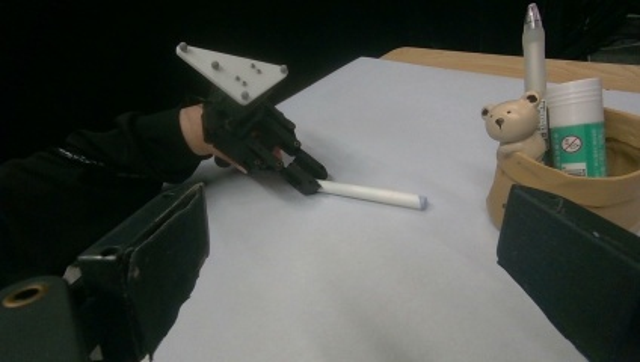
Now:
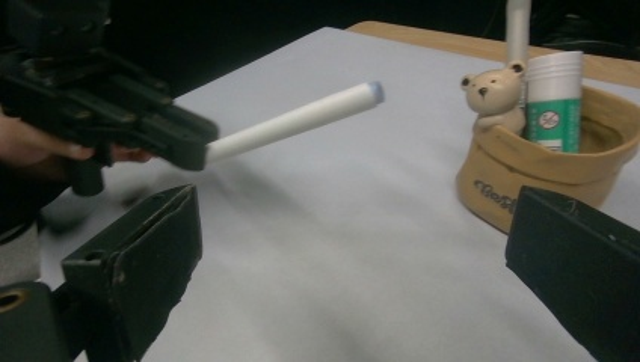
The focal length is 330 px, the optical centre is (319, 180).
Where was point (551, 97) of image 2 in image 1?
[572, 122]
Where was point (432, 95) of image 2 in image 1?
[465, 119]
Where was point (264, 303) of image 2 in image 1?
[306, 320]
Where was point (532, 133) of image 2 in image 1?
[555, 157]
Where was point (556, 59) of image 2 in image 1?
[574, 86]
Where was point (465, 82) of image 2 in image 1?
[485, 112]
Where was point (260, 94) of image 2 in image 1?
[301, 125]
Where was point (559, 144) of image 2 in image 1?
[583, 166]
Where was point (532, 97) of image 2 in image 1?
[553, 122]
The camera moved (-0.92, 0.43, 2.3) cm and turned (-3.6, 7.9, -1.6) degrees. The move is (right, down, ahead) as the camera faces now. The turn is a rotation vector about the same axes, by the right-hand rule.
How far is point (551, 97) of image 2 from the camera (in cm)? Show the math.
In image 1: (572, 122)
Lens distortion: small
Corrected for the turn = (572, 122) rotated by (3.6, -7.9, 1.6) degrees = (510, 112)
Disparity in x = 510 − 551 = -41 px
Pixels from centre = 510 − 319 = 191 px
Depth = (focal length × move right − pixels from centre × move ahead) ÷ disparity = (330 × (-0.92) − 191 × 2.3) ÷ (-41) = (-303.6 − 439.3) ÷ (-41) = -742.9 ÷ (-41) = 18.1 cm
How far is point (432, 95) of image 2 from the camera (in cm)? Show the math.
In image 1: (465, 119)
Lens distortion: small
Corrected for the turn = (465, 119) rotated by (3.6, -7.9, 1.6) degrees = (417, 104)
Disparity in x = 417 − 432 = -15 px
Pixels from centre = 417 − 319 = 98 px
Depth = (focal length × move right − pixels from centre × move ahead) ÷ disparity = (330 × (-0.92) − 98 × 2.3) ÷ (-15) = (-303.6 − 225.4) ÷ (-15) = -529 ÷ (-15) = 35.3 cm
